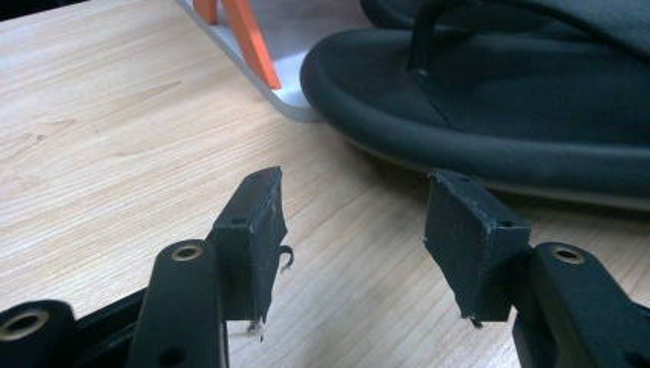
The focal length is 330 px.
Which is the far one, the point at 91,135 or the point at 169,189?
point at 91,135
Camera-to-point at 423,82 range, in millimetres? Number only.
170
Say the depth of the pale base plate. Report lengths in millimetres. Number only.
206
